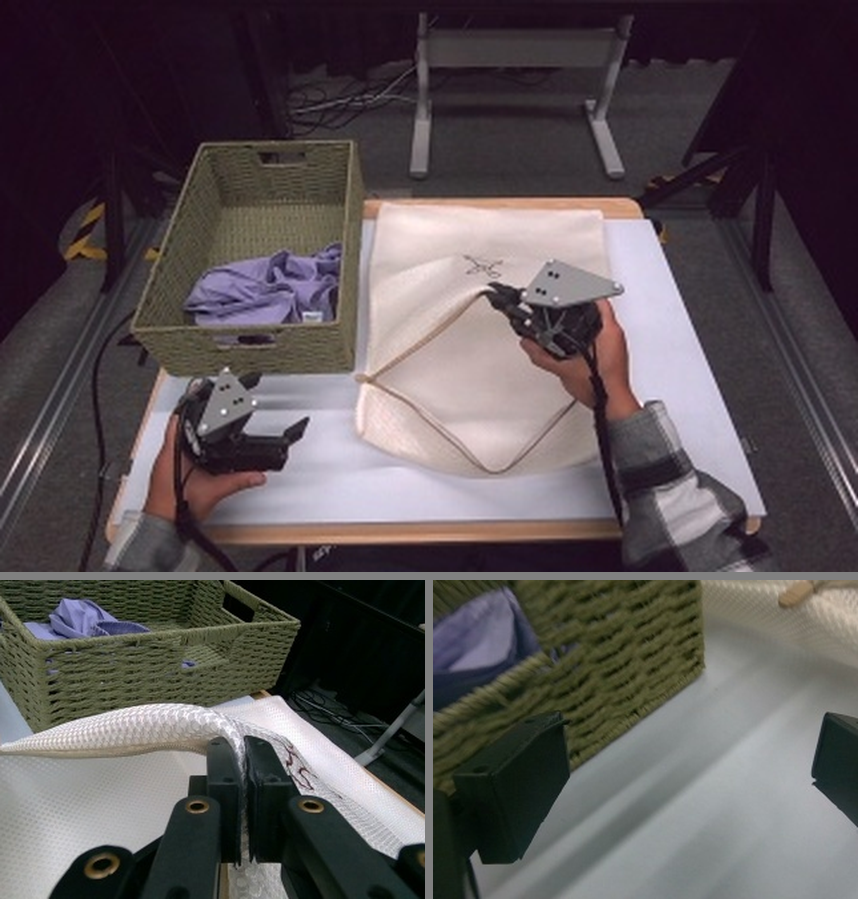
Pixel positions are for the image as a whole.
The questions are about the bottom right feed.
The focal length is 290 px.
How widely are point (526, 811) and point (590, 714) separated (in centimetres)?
8.5

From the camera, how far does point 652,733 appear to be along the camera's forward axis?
17.9 cm

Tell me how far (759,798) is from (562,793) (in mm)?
107

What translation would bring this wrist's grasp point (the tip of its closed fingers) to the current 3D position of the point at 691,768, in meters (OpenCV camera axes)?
(0.011, 0.021, 0.054)

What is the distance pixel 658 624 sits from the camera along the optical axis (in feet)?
0.487

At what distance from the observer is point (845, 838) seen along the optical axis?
0.406 ft

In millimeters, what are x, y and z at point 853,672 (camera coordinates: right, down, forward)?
(138, -45, 178)

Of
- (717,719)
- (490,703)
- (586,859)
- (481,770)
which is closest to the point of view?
(481,770)

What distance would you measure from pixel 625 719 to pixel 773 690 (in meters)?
0.098

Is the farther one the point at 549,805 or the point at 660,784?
the point at 660,784

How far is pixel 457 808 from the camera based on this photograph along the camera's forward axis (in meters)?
0.067

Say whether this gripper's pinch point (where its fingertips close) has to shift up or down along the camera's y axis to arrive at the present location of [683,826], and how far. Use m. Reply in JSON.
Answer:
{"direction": "down", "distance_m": 0.048}

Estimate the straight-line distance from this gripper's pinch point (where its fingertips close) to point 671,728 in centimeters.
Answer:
7.2

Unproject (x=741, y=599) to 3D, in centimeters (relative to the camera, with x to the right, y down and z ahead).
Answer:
(5.9, -8.6, 17.1)

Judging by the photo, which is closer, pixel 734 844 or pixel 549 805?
pixel 549 805

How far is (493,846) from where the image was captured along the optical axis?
7.0 cm

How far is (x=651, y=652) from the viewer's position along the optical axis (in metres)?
0.157

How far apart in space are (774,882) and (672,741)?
90 millimetres

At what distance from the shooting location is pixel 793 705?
0.173m

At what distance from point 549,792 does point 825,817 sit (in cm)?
12.5

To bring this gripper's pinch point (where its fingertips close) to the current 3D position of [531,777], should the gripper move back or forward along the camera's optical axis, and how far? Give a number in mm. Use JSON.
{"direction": "back", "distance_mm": 28}

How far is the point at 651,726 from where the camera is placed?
0.598ft

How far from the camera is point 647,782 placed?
16.0cm

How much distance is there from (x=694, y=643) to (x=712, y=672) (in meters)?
0.033

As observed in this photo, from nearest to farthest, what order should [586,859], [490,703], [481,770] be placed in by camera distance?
[481,770]
[490,703]
[586,859]

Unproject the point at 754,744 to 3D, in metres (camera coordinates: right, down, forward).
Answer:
(0.064, 0.003, 0.162)

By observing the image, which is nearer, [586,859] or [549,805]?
[549,805]
